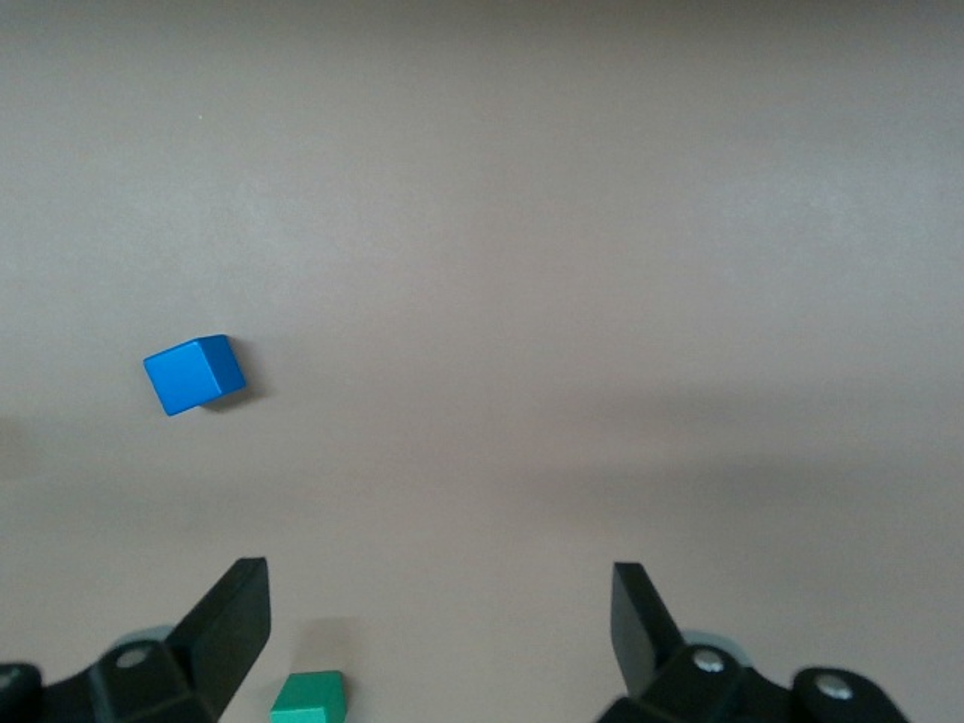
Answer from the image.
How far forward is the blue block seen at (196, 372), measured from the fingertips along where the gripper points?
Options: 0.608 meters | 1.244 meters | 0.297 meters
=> 0.297 meters
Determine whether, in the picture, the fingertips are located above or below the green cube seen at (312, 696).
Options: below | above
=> above
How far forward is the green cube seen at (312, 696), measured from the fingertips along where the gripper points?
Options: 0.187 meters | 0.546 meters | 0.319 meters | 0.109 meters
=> 0.319 meters
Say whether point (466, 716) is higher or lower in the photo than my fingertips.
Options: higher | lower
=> lower
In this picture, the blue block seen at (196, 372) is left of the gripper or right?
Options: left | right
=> left
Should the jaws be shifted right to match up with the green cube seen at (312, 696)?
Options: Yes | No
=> No
